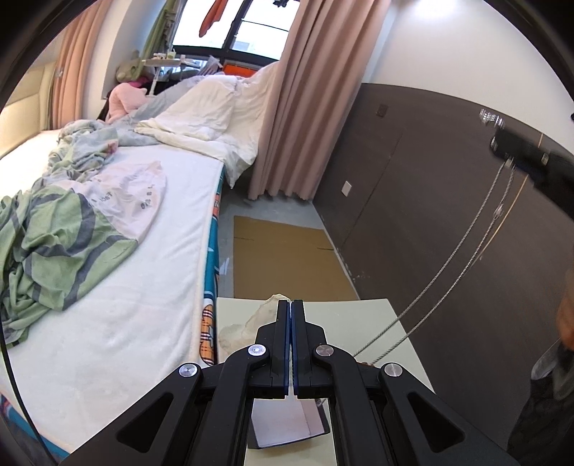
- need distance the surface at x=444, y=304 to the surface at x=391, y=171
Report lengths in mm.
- 743 mm
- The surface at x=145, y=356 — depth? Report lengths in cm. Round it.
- 26 cm
